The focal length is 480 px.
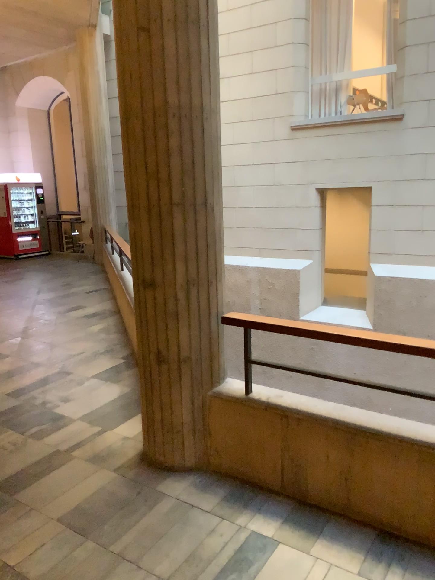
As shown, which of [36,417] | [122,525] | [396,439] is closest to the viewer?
[396,439]

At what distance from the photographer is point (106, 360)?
4570mm

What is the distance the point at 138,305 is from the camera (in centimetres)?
260

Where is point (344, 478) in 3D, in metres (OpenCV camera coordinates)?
(0.63, 0.95, 2.35)

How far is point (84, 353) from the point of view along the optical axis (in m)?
4.76

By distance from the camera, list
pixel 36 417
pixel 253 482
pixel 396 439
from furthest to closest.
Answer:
pixel 36 417, pixel 253 482, pixel 396 439

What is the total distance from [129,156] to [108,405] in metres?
1.99

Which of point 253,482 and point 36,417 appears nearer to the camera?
point 253,482

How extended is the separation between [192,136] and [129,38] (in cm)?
56

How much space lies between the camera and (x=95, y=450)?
9.90ft

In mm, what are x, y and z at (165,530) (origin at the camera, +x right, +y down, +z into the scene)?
(-245, 1181, 2303)

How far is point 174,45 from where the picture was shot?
2.33 meters

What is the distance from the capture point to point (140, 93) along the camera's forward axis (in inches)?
93.9

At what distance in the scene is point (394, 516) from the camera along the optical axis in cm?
224

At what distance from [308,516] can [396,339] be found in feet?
3.25

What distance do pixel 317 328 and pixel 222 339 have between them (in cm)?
66

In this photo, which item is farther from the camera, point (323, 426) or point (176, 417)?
point (176, 417)

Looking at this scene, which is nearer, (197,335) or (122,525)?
(122,525)

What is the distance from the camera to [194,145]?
2.44 meters

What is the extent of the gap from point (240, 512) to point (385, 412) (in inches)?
34.6

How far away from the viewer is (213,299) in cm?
269

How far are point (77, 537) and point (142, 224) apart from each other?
5.09 feet

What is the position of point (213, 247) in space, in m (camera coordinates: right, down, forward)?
(-0.02, -0.20, 2.64)
